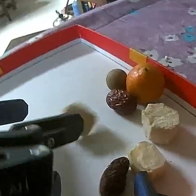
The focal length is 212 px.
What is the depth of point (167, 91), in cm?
18.3
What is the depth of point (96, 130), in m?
0.174
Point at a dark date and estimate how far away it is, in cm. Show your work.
Pixel: (114, 179)
Endpoints: (101, 175), (126, 180)
Apparent span = sqrt((126 - 101)**2 + (180 - 175)**2) = 25 px
Real span ~ 1.6 cm
Depth = focal length * real span / apparent span = 212 * 1.6 / 25 = 13.6 cm
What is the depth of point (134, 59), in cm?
20.1
